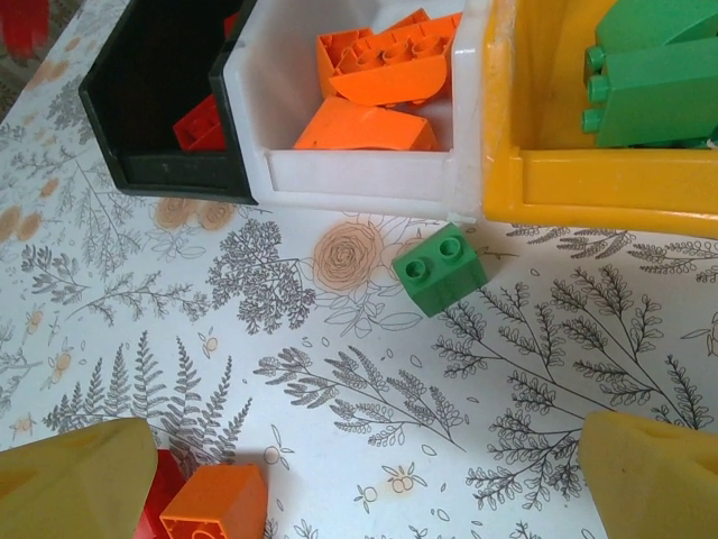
(1) How much farther forward along the gripper's pointing direction is the green brick near [440, 272] than the fingertips?
(1) 8.9 cm
(2) 13.5 cm
(3) 3.8 cm
(4) 5.8 cm
Solution: 1
(2) I'm aiming for the orange-yellow bin near [546, 176]: left or right from here?
(1) right
(2) left
Solution: 1
(3) What's the approach-axis offset to the stray orange brick near [344, 124] from the fingertips?
(1) 11.5 cm
(2) 8.1 cm
(3) 22.7 cm
(4) 16.1 cm
Solution: 4
(4) If the end effector travels 5.7 cm straight along where it's pointed, does it stop short of the orange-yellow bin near [546, 176]?
(1) No
(2) Yes
Solution: 2
(5) wrist cam: the white bin near [270, 70] above or below the jaws' center line, how far
(1) up by 7.0 cm
(2) down by 7.0 cm
Solution: 1
(6) Before grasping the stray orange brick near [344, 124], what lateral and vertical alignment move is needed?
(1) left by 0.9 cm / down by 4.5 cm
(2) left by 0.9 cm / up by 4.5 cm
Solution: 2
(7) How far ahead along the tool axis is the white bin near [270, 70] from the TCP?
(1) 63.4 cm
(2) 33.2 cm
(3) 17.4 cm
Solution: 3
